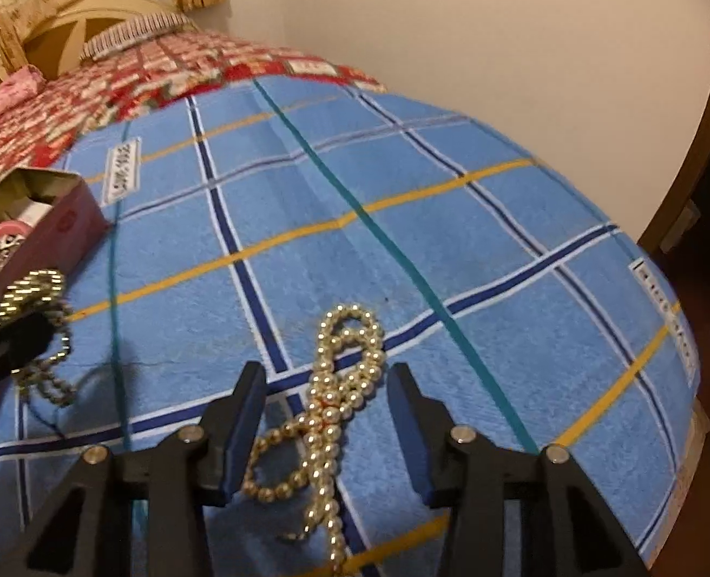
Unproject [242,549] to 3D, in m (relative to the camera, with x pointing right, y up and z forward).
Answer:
(-0.038, -0.097, 0.089)

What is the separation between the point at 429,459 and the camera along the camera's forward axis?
2.84 inches

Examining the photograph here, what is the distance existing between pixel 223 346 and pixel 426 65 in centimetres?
145.2

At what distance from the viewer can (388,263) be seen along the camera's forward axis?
0.554 ft

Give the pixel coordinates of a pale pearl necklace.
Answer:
[331,406]

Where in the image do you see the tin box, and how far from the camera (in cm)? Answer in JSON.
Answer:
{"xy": [60, 222], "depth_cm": 14.6}

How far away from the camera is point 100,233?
184 millimetres

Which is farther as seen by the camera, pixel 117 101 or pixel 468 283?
pixel 117 101

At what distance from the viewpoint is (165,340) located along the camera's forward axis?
141 millimetres

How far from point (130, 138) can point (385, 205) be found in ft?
0.90

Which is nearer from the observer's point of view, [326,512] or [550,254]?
[326,512]

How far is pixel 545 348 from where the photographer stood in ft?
0.45

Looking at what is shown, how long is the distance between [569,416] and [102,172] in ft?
1.25

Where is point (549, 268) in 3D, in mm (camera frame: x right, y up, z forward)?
(110, 11, 164)

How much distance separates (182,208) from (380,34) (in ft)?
5.12

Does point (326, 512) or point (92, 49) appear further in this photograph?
point (92, 49)

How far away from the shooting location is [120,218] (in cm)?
19.4

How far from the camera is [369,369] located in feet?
0.43

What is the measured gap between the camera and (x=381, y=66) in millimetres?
1357
